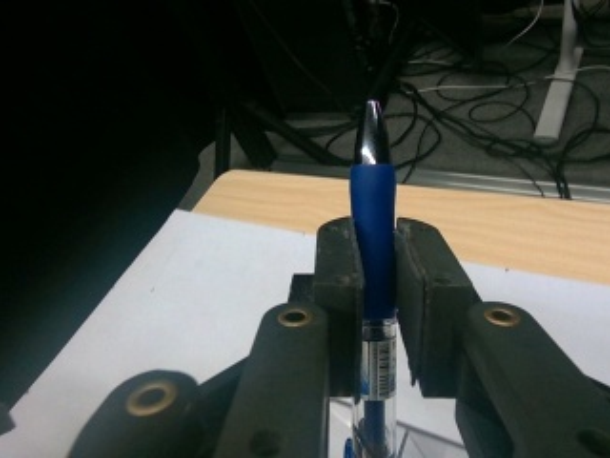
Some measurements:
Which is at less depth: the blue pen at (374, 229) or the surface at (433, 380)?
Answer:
the surface at (433, 380)
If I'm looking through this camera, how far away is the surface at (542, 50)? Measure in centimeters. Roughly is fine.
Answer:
about 154 cm
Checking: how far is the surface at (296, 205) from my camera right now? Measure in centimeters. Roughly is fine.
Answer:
about 50 cm
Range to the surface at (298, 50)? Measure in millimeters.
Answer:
about 1574 mm
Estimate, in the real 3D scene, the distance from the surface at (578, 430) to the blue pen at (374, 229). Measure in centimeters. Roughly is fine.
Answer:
about 6 cm
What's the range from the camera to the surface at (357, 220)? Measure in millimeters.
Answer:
about 102 mm
